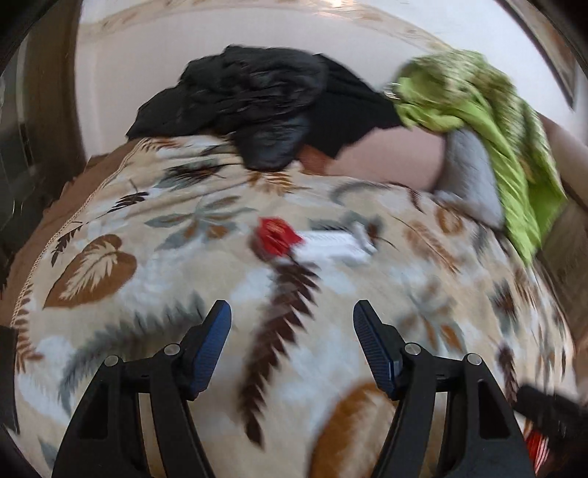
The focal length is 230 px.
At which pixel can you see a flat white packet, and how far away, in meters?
(332, 245), 0.321 meters

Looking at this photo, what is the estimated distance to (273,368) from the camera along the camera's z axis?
0.196 metres

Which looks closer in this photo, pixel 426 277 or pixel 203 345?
pixel 203 345

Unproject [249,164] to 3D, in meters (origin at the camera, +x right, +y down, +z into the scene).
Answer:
(-0.092, -0.173, 0.457)

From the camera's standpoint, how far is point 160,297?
22.0 centimetres

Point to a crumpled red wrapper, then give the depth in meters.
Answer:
[276,235], 0.282 meters

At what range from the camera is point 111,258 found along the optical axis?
9.18 inches

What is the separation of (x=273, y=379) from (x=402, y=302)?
0.199 metres

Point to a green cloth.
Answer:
(493,121)

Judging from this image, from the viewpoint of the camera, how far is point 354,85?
53.6 centimetres

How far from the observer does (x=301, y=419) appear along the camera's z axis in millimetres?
160

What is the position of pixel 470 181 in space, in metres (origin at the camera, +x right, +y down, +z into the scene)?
(0.509, -0.183, 0.482)

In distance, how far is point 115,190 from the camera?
0.334 metres

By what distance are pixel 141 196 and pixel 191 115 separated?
0.794ft

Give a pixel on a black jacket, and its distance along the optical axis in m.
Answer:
(254, 107), 0.426 m

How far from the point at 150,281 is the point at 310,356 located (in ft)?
0.670

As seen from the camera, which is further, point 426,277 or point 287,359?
point 426,277

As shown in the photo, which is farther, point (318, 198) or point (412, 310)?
point (318, 198)

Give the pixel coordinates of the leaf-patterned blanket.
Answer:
[206, 272]

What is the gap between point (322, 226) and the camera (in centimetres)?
37.4

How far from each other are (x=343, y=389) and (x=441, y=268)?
0.278 m

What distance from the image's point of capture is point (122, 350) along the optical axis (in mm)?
165
